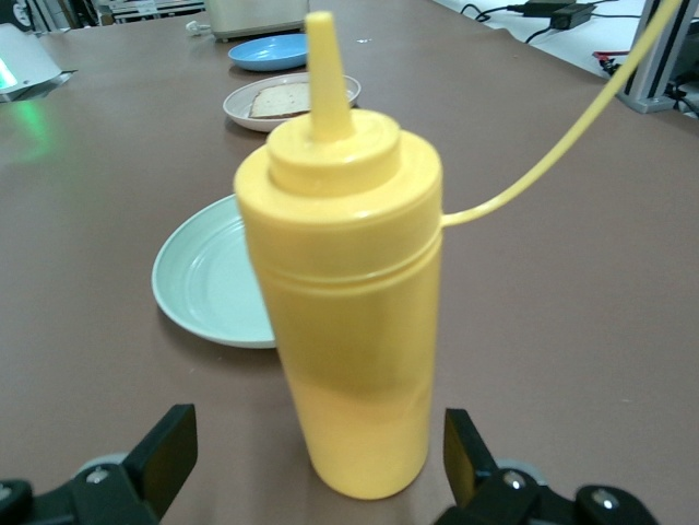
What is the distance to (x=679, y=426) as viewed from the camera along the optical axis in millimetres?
220

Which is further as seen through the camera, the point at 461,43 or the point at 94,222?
the point at 461,43

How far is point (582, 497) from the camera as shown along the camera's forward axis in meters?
0.097

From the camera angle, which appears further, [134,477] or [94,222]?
[94,222]

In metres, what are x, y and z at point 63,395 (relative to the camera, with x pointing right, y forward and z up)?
(-0.185, 0.268, -0.084)

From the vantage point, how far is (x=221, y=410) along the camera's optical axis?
25.1 centimetres

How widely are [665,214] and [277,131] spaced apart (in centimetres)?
38.0

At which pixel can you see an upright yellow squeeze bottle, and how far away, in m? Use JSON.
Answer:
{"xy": [344, 296], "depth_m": 0.115}

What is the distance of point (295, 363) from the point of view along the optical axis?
0.473ft

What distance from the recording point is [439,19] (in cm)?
103.8

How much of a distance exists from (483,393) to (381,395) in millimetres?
122

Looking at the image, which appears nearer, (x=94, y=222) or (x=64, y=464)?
(x=64, y=464)

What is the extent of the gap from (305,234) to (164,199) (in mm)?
405

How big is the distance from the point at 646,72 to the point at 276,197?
61.6cm

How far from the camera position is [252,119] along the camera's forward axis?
1.811 ft

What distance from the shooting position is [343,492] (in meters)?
0.202

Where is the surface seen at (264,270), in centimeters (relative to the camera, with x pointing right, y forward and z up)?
(-2.5, 12.0, -0.2)

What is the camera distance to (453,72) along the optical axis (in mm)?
708
